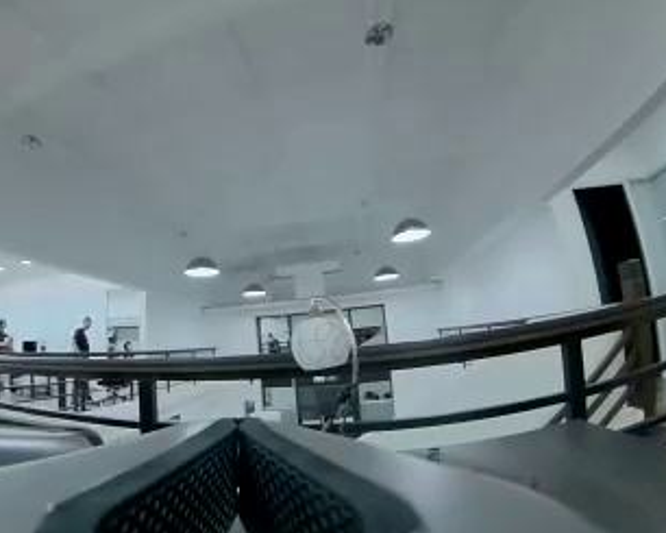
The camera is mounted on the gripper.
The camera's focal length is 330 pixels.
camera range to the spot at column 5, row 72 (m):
1.717
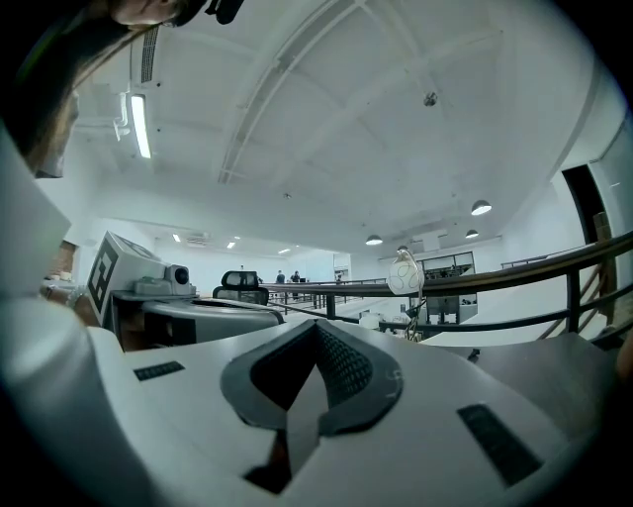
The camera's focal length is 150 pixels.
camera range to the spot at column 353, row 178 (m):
3.333
